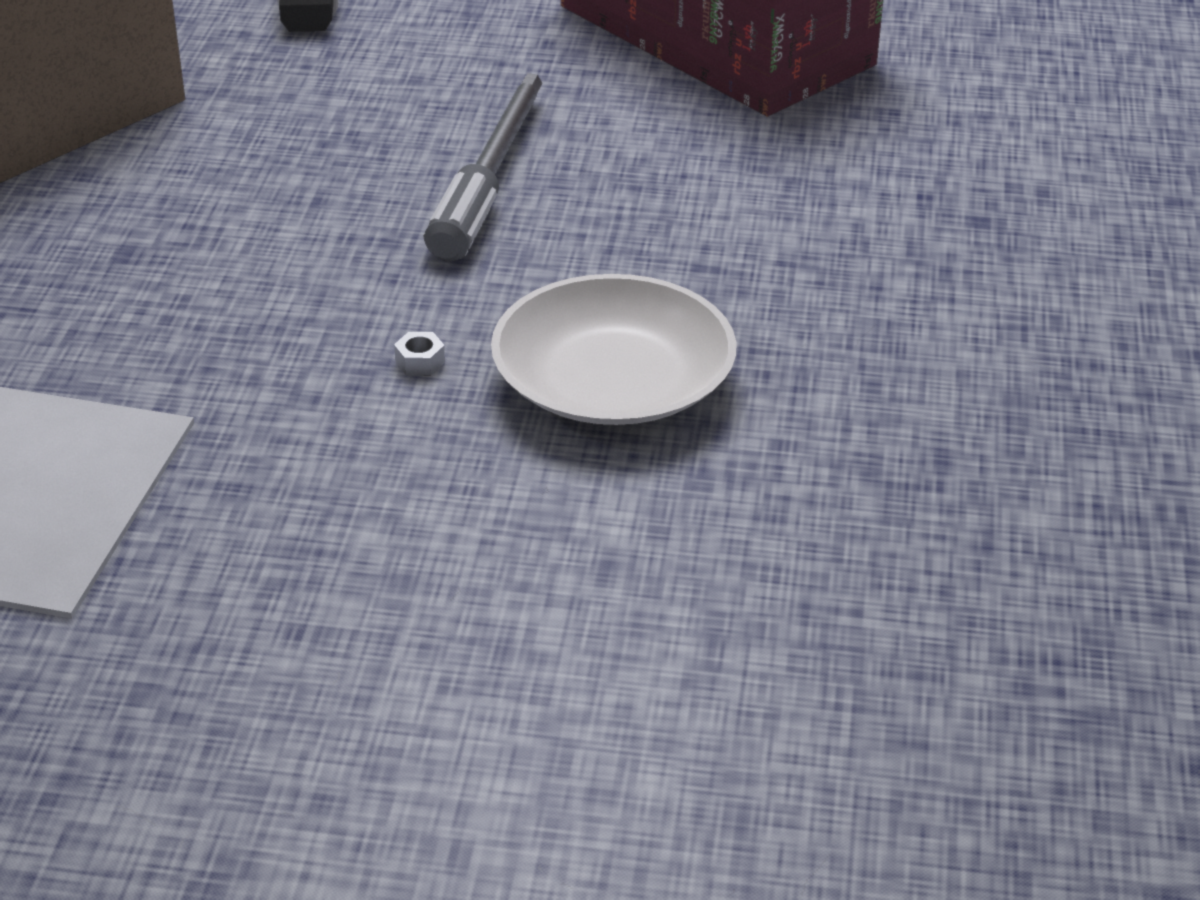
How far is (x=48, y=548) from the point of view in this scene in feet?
2.324

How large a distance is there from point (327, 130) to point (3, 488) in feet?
0.853

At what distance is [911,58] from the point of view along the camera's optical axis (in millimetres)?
978

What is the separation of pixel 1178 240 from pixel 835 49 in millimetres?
180

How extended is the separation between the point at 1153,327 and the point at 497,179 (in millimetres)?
267

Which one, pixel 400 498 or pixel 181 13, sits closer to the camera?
pixel 400 498

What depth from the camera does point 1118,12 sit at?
101.5cm

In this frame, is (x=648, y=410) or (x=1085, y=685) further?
(x=648, y=410)

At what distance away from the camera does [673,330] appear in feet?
2.625

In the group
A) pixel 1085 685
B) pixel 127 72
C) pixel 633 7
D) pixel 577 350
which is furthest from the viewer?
pixel 633 7

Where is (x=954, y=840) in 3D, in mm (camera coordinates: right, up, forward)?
(103, -113, 617)

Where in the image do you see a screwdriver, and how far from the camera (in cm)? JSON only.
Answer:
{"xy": [477, 182], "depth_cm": 85.7}

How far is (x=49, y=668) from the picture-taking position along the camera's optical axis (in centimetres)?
66.9

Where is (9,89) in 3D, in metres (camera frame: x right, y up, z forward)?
(-0.241, 0.147, 0.871)

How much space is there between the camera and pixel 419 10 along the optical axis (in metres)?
1.011

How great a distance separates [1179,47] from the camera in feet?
3.242

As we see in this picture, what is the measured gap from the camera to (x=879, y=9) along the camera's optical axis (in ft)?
3.126

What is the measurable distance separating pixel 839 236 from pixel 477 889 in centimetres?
36.0
